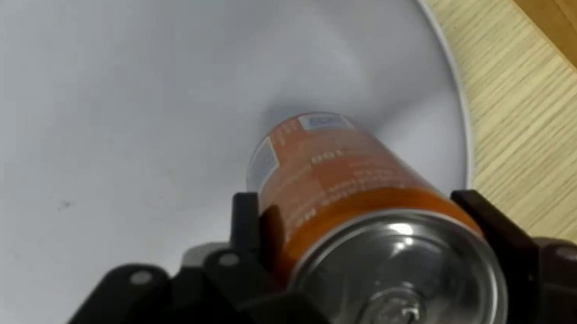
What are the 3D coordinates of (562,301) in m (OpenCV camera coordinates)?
(0.046, 0.024, 0.098)

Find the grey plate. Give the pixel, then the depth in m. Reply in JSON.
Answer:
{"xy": [66, 84], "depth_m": 0.228}

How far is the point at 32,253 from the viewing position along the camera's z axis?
24.9cm

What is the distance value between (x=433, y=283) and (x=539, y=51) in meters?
0.152

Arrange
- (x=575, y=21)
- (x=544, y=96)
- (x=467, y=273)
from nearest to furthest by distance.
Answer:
(x=467, y=273) < (x=544, y=96) < (x=575, y=21)

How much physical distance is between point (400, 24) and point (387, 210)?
0.121 metres

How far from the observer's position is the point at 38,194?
0.241 metres

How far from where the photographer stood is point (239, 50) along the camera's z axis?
0.231m

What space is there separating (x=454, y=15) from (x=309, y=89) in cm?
6.7

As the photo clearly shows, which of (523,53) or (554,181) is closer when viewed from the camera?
(523,53)

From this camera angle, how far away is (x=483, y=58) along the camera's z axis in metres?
0.245

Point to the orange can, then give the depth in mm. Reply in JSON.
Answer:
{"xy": [365, 196], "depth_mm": 134}

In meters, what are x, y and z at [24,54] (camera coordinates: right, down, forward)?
(-0.108, -0.044, 0.223)

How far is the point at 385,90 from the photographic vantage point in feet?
0.789

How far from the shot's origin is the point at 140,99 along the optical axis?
0.765ft

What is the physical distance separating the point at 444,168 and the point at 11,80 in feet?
0.616

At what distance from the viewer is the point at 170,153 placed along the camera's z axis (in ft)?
0.793

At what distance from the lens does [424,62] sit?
0.767ft

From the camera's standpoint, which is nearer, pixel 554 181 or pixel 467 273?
pixel 467 273
